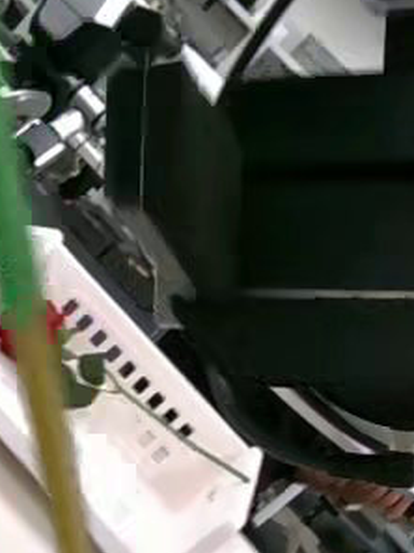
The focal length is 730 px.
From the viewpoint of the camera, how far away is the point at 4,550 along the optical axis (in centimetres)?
52.5

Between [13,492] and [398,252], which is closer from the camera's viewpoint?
[398,252]

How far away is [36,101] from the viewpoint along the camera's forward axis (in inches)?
86.26

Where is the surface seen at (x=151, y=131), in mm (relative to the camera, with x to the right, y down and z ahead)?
(-9, -22, 115)

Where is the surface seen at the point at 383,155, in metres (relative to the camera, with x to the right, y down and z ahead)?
(0.036, -0.024, 0.155)

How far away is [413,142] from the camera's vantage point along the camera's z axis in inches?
6.08

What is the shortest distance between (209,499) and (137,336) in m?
0.211

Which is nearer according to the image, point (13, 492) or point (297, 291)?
point (297, 291)

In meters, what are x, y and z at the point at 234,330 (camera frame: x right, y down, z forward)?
(0.006, 0.012, 0.158)

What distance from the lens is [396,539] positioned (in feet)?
14.485

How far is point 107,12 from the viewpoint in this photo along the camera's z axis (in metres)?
2.170

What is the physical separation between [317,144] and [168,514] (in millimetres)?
693

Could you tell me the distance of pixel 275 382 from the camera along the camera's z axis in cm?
15.6

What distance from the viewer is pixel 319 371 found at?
0.154m

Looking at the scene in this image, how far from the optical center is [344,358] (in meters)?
0.153

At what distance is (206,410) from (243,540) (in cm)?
23.3

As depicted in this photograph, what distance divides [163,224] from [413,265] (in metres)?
0.060

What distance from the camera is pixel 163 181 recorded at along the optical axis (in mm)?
115

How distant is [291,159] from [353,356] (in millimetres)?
44

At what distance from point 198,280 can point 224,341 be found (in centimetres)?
1.9

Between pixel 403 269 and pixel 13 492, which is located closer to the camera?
pixel 403 269
